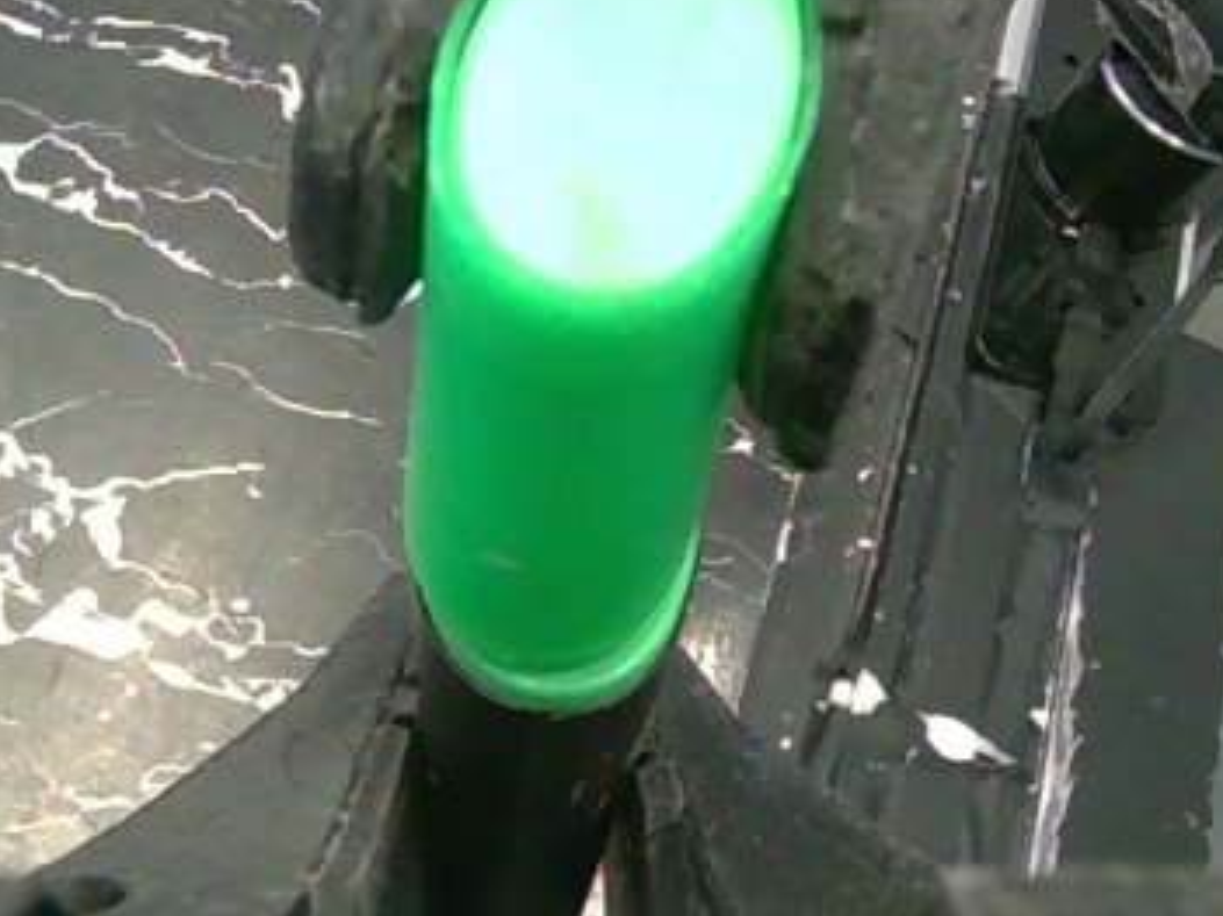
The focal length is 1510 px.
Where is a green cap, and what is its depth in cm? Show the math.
Location: (628, 60)
Edges: (425, 236), (745, 321)
Apparent size = sqrt((745 - 425)**2 + (321 - 236)**2) = 331 px
True size ~ 1.4 cm
Depth = focal length * true size / apparent size = 1510 * 1.4 / 331 = 6.4 cm
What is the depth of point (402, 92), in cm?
6.7
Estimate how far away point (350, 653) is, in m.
0.122
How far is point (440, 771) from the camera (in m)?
0.101
